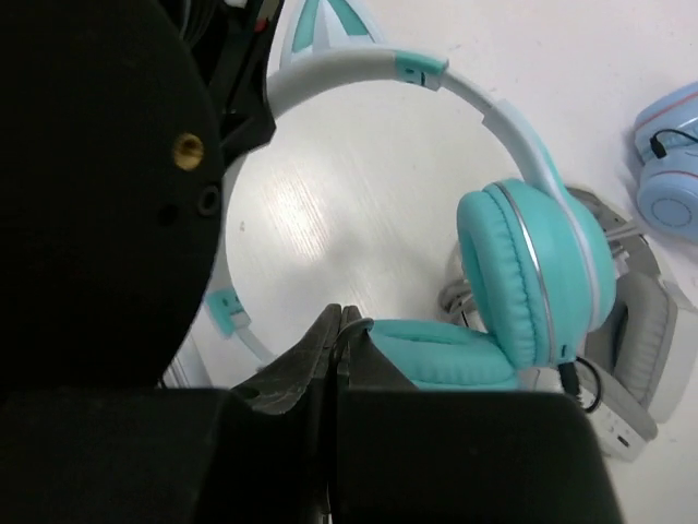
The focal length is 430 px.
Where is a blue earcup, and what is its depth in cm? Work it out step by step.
Pixel: (668, 175)
Endpoints: (665, 96), (665, 235)
Apparent span = 235 − 96 = 139 px
Real span ≈ 12.8 cm
Distance from the camera = focal length × real span ÷ apparent span = 430 × 12.8 ÷ 139 = 39.6 cm
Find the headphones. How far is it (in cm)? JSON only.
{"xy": [522, 274], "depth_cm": 17.0}
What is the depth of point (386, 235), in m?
0.413
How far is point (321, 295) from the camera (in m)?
0.397
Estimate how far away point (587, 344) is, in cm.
39.2
